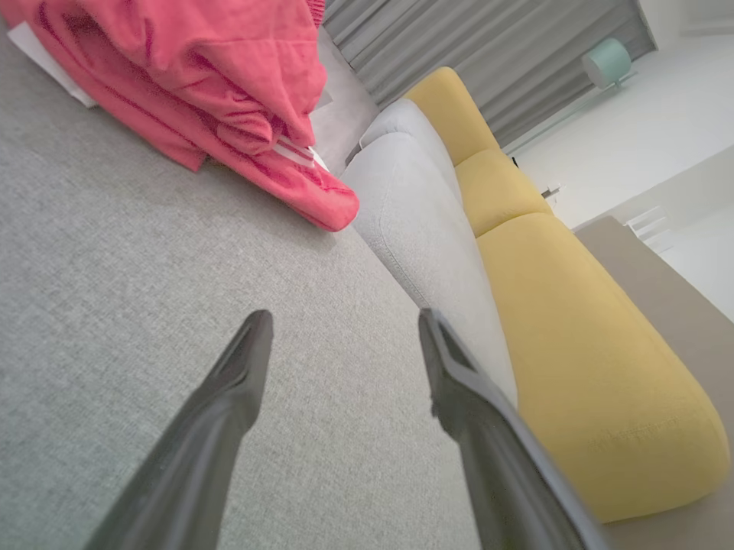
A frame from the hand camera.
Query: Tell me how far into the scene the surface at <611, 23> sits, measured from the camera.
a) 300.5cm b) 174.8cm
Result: a) 300.5cm
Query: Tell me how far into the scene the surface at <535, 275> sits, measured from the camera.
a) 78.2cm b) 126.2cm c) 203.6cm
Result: b) 126.2cm
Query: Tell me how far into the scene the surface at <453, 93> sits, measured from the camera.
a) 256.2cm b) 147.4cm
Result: a) 256.2cm
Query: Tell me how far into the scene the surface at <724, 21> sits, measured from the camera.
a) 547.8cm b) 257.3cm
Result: b) 257.3cm
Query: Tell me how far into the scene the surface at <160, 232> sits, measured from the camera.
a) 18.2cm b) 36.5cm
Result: a) 18.2cm
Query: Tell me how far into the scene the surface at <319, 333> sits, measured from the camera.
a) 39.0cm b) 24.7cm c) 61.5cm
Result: b) 24.7cm
